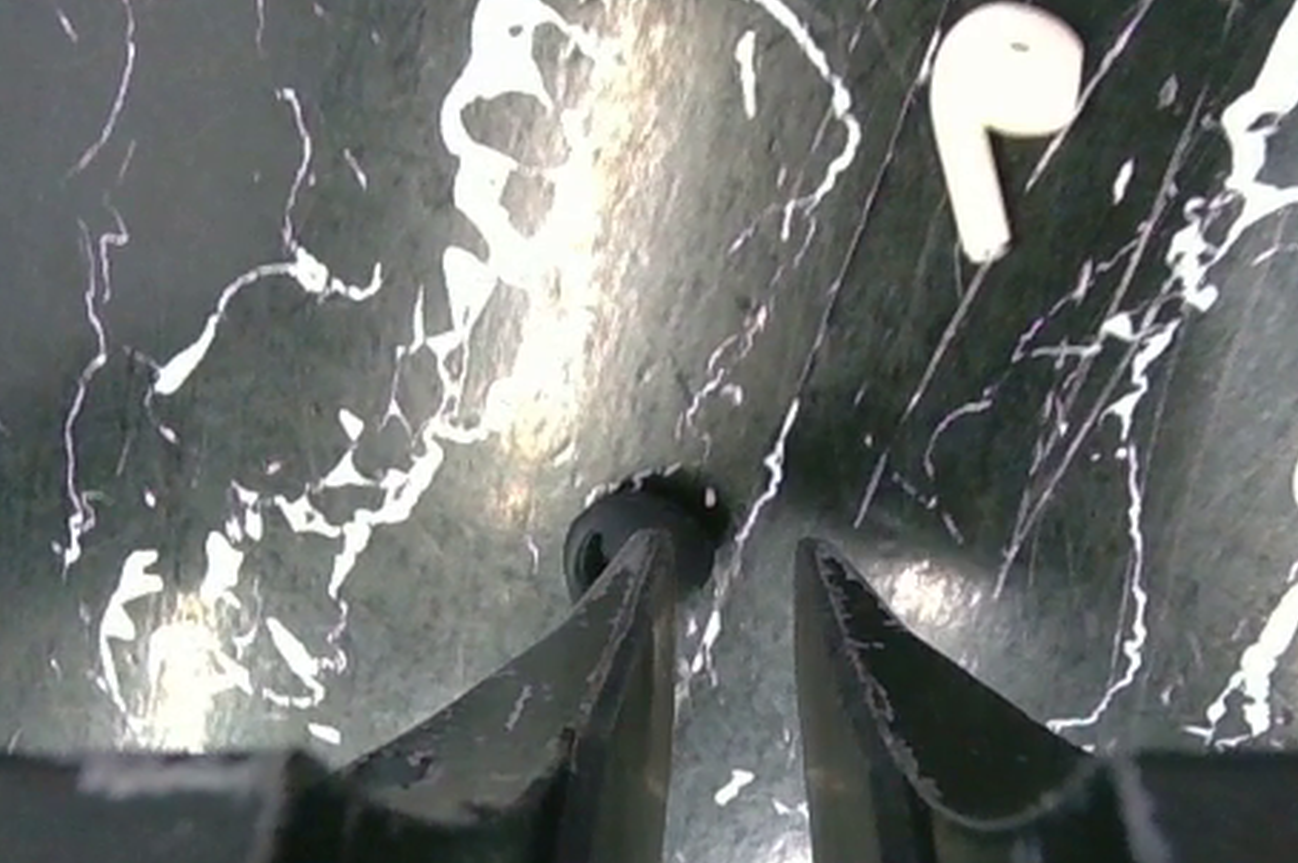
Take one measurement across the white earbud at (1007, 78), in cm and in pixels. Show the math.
Actual span: about 2.5 cm
Edge pixels: (949, 195), (1040, 13)
Span in the image = sqrt((1040 - 949)^2 + (195 - 13)^2) = 203 px
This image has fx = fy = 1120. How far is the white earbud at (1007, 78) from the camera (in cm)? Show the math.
Distance = focal length * actual span / span in the image = 1120 * 2.5 / 203 = 13.8 cm
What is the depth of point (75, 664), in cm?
21.6
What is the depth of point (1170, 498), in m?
0.16
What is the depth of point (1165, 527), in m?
0.16
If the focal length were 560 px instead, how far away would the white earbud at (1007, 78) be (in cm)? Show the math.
Distance = focal length * actual span / span in the image = 560 * 2.5 / 203 = 6.9 cm
